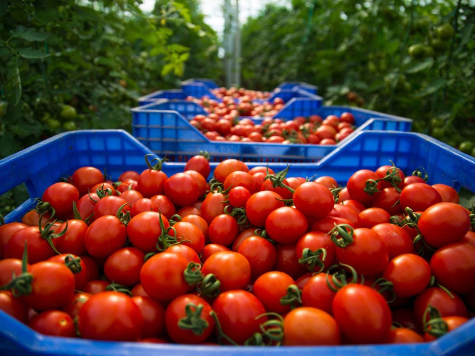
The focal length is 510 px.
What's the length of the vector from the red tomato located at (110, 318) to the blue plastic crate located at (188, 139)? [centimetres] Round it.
46 centimeters
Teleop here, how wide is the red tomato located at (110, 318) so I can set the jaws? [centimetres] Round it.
5 centimeters
